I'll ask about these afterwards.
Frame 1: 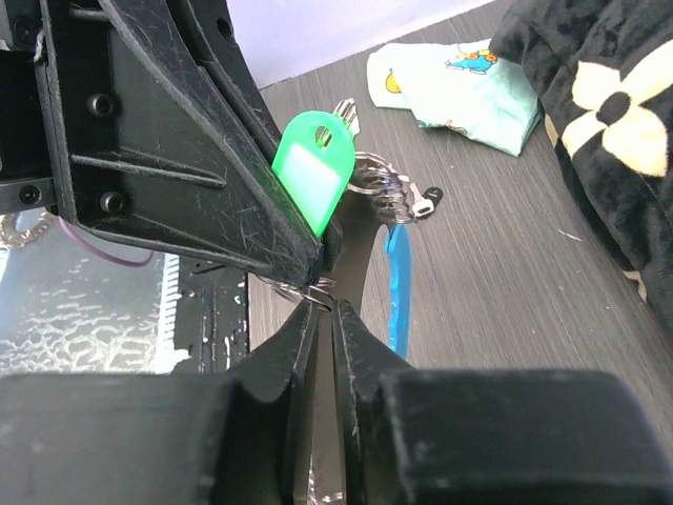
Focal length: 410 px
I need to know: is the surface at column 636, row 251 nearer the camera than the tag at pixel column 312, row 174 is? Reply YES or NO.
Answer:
NO
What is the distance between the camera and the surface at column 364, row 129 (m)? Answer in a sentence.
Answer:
That's 0.599 m.
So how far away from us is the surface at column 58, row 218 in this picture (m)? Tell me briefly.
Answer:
Roughly 0.726 m from the viewpoint.
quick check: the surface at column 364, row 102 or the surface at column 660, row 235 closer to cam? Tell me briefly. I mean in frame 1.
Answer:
The surface at column 660, row 235.
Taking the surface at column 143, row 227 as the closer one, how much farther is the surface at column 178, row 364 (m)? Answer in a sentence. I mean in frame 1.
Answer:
The surface at column 178, row 364 sits 0.376 m further back.
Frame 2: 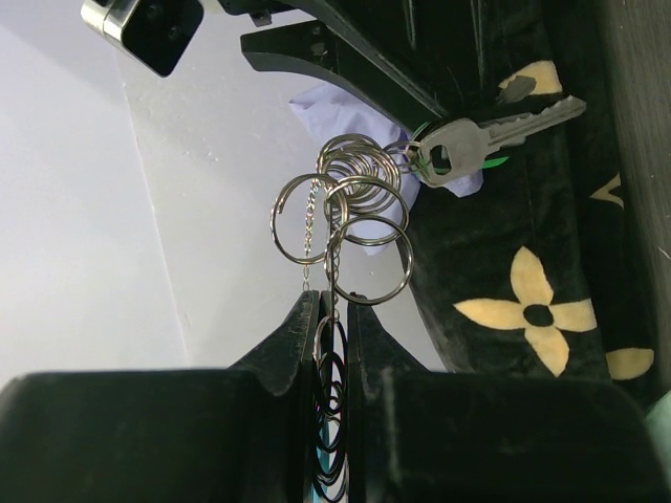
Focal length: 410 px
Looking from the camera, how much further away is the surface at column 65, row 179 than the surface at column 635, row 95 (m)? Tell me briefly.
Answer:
Around 0.286 m deeper.
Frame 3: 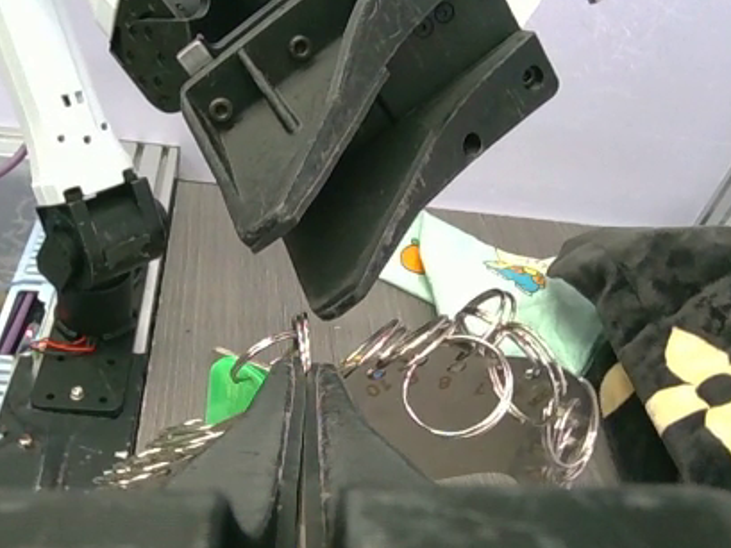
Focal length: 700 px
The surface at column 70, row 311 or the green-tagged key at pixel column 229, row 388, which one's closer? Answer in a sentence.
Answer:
The green-tagged key at pixel column 229, row 388 is in front.
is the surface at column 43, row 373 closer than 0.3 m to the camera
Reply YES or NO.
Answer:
NO
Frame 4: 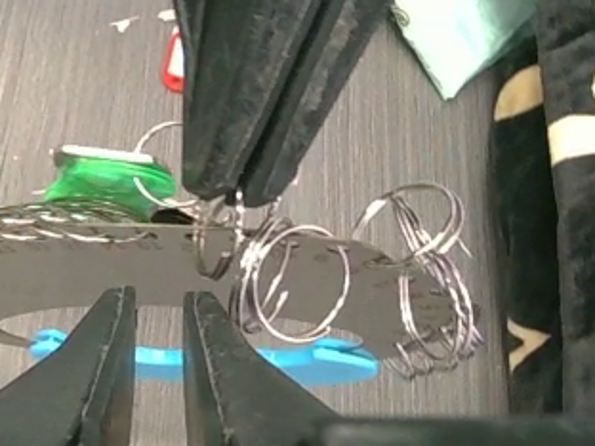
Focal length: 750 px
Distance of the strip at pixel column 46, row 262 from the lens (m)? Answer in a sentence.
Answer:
The depth is 0.161 m.
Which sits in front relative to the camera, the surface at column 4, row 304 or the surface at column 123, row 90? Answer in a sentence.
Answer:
That would be the surface at column 4, row 304.
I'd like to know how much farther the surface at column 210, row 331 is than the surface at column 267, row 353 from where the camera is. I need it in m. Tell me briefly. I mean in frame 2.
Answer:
0.641 m farther.
